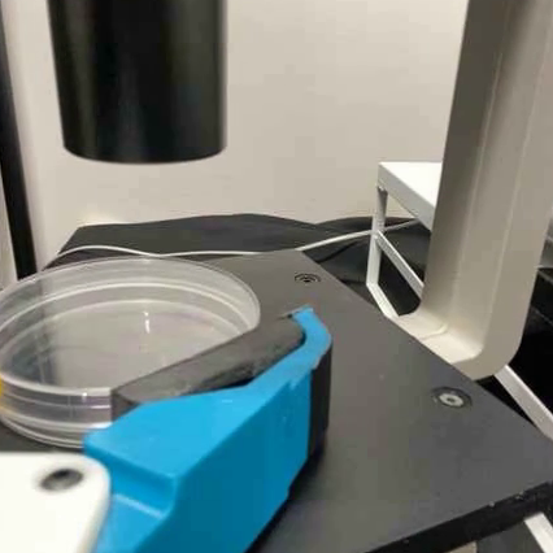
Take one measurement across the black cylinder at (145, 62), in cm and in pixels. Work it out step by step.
Physical size ≈ 4.1 cm
Edge pixels: (55, 62), (223, 62)
Size in pixels = 223 − 55 = 168 px
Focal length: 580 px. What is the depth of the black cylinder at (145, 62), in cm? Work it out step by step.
Distance = focal length × physical size ÷ size in pixels = 580 × 4.1 ÷ 168 = 14.2 cm
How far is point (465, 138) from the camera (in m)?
0.22
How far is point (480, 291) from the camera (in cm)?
22.2
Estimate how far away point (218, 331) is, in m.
0.20
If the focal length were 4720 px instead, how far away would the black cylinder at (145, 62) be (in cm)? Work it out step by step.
Distance = focal length × physical size ÷ size in pixels = 4720 × 4.1 ÷ 168 = 115.2 cm
